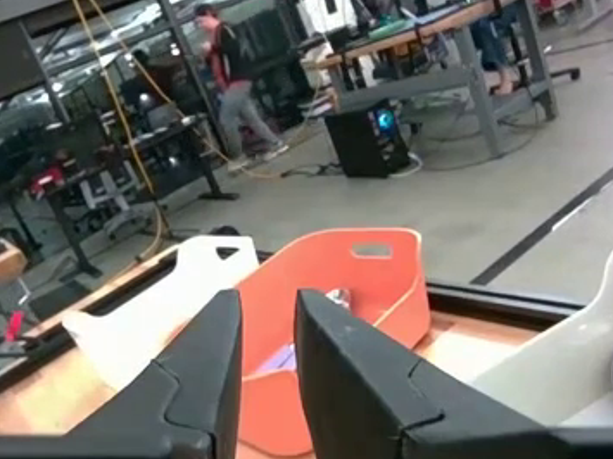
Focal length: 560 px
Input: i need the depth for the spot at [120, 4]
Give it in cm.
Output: 436cm
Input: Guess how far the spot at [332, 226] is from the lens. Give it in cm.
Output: 327cm
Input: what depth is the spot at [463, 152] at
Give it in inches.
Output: 141in
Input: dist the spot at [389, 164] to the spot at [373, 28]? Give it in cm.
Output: 94cm
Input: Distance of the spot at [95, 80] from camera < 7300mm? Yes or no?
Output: Yes
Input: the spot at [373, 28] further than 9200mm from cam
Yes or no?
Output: No
